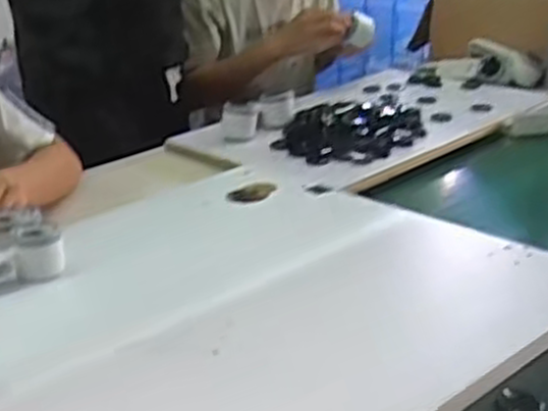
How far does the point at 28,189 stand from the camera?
3.813 ft

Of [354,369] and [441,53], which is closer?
[354,369]

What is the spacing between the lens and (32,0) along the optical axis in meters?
1.316

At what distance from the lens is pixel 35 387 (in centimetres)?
70.3

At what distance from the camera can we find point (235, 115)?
4.480ft

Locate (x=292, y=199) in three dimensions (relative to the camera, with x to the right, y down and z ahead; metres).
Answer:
(0.025, -0.007, 1.087)

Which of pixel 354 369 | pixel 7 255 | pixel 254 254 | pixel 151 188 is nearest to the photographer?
pixel 354 369

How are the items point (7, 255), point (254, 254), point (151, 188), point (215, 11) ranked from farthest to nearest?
point (215, 11) > point (151, 188) > point (254, 254) > point (7, 255)

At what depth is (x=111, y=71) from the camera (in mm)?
1371

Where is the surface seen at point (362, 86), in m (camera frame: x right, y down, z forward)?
(0.168, -0.227, 1.590)

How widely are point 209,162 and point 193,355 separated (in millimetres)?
621

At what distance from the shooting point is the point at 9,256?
877mm

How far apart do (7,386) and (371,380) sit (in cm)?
32.5

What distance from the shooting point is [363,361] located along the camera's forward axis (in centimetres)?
70.9

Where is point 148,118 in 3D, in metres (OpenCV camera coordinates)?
(-0.221, -0.150, 1.414)

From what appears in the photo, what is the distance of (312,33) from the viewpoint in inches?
60.62

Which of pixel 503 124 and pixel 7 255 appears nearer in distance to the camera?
pixel 7 255

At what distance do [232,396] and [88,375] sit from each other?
134mm

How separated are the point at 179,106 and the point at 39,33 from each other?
10.93 inches

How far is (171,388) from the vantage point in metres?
0.723

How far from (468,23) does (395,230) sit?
773mm

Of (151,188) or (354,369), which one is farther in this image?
(151,188)

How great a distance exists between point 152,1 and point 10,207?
0.565 m
